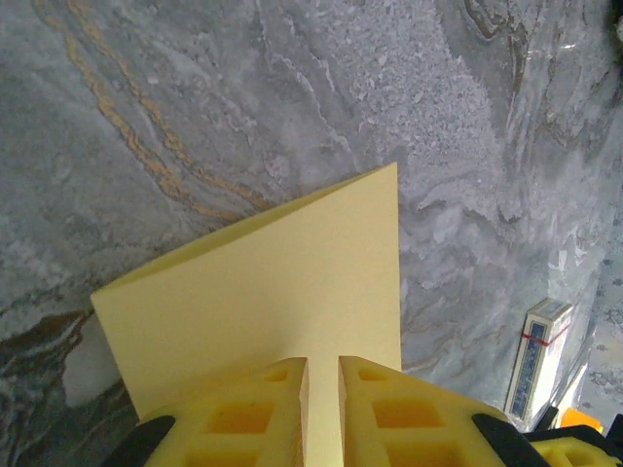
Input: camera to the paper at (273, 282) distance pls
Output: 9.9 centimetres.
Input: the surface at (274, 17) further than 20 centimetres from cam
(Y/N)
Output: N.
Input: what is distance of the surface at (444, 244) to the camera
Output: 16.7 centimetres.
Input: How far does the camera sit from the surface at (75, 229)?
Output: 6.6 centimetres.
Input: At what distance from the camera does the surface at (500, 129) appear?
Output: 18.1 centimetres.
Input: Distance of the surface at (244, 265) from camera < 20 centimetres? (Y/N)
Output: Y.
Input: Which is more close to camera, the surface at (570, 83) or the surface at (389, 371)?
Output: The surface at (389, 371).
